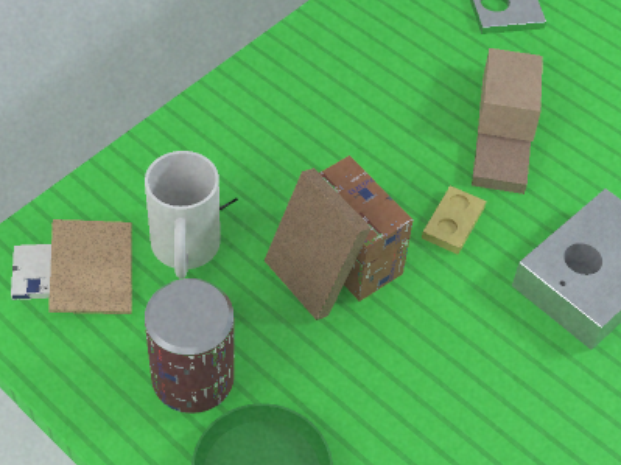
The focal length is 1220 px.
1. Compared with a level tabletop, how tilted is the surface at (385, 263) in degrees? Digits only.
90
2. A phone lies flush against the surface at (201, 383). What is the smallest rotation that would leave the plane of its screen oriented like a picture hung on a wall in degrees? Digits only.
0
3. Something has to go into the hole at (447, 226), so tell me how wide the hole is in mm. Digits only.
19
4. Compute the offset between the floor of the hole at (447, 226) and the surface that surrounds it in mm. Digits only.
5
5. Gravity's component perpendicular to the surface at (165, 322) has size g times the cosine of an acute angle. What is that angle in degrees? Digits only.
0
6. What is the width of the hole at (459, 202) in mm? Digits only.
19
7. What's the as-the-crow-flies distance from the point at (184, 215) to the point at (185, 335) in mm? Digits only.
140
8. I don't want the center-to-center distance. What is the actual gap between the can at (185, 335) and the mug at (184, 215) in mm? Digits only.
44
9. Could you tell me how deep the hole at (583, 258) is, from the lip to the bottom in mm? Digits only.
31
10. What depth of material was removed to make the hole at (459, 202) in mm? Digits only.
3
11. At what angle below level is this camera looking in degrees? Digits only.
54
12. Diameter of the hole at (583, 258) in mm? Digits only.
35
